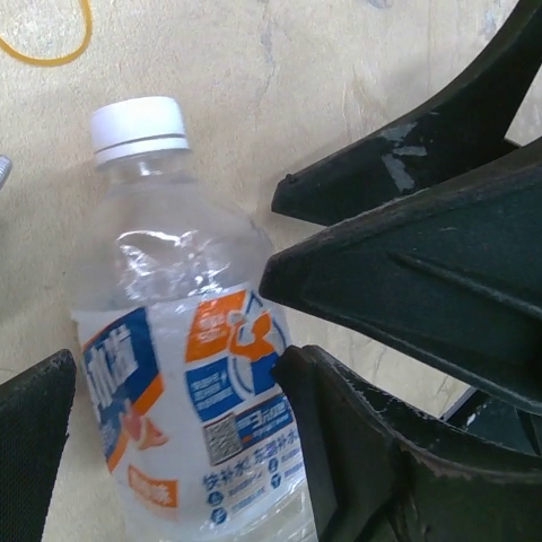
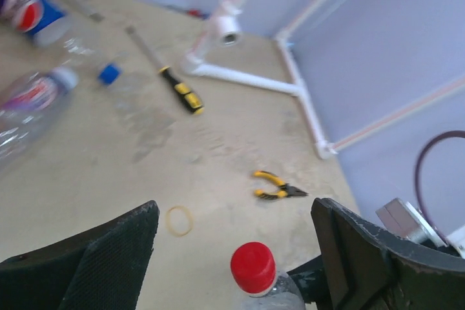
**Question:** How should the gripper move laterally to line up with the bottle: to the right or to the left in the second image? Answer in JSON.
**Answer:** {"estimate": "left"}

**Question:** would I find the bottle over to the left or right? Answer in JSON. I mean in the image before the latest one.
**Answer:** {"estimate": "left"}

